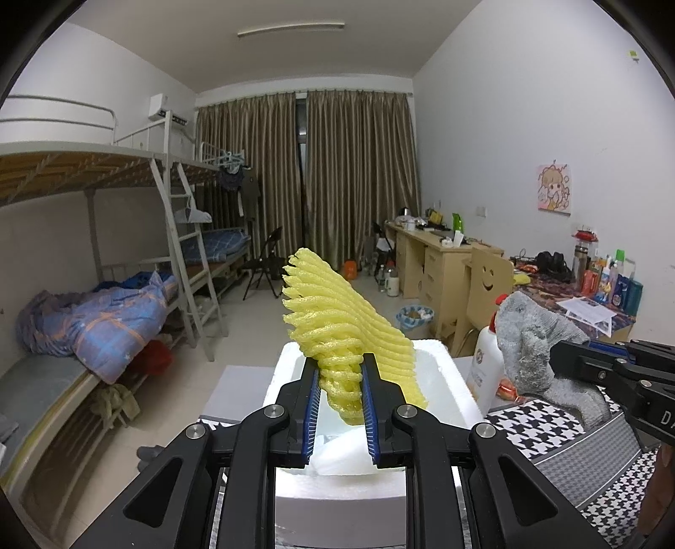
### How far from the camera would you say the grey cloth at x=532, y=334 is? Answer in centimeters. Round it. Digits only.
10

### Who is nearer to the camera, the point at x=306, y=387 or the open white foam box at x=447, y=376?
point at x=306, y=387

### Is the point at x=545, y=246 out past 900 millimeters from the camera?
Yes

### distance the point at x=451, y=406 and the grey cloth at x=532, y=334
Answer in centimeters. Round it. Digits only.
12

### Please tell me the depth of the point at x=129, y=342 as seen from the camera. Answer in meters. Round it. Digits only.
0.89

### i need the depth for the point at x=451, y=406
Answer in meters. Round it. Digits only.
0.19

